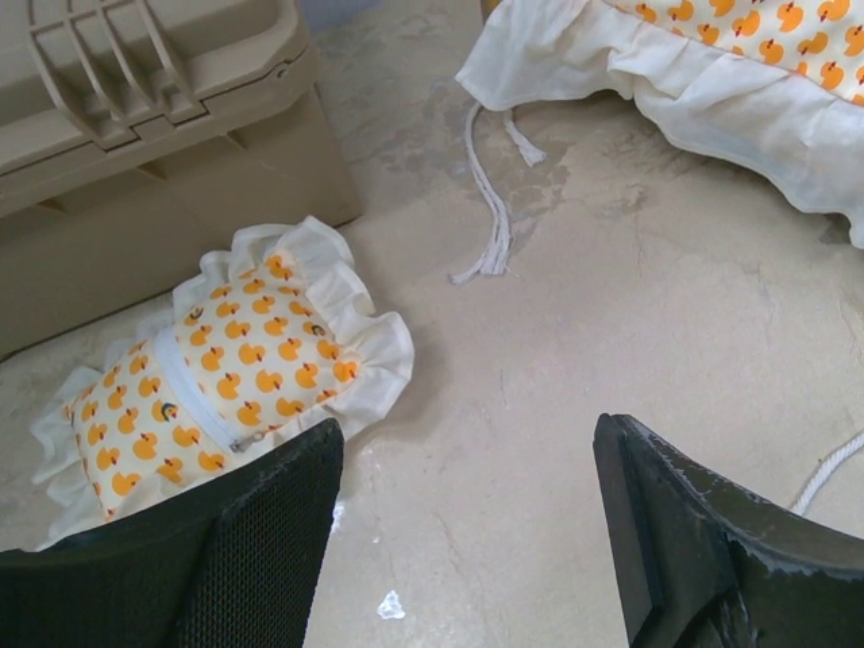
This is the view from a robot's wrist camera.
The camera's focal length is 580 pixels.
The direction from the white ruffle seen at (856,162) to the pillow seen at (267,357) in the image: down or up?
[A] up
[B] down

[B]

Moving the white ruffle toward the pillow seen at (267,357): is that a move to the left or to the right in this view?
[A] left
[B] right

[A]

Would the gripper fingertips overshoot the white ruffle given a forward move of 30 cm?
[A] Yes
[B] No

[A]

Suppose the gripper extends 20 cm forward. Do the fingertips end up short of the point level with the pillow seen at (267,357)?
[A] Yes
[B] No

[B]

